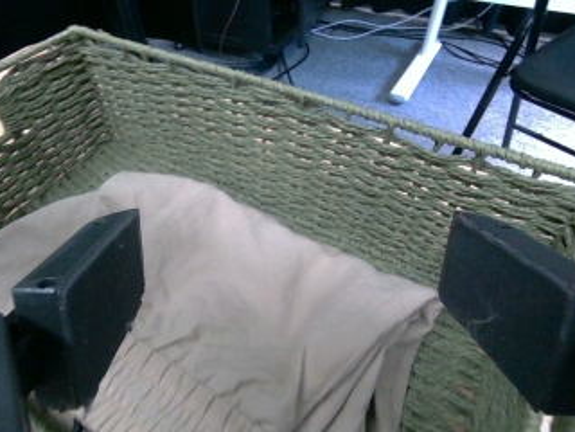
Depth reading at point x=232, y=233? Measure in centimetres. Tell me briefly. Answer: The photo places point x=232, y=233 at a depth of 28.1 centimetres.
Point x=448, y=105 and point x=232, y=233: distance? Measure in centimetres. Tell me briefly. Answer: Straight-line distance, point x=448, y=105 to point x=232, y=233: 141.0 centimetres.
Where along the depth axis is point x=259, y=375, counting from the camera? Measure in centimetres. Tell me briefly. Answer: Point x=259, y=375 is at a depth of 20.6 centimetres.
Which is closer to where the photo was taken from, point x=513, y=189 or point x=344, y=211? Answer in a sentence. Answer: Between point x=513, y=189 and point x=344, y=211, the one closer to the camera is point x=513, y=189.
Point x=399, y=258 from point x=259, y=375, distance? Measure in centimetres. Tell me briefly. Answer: The Euclidean distance from point x=399, y=258 to point x=259, y=375 measures 14.0 centimetres.
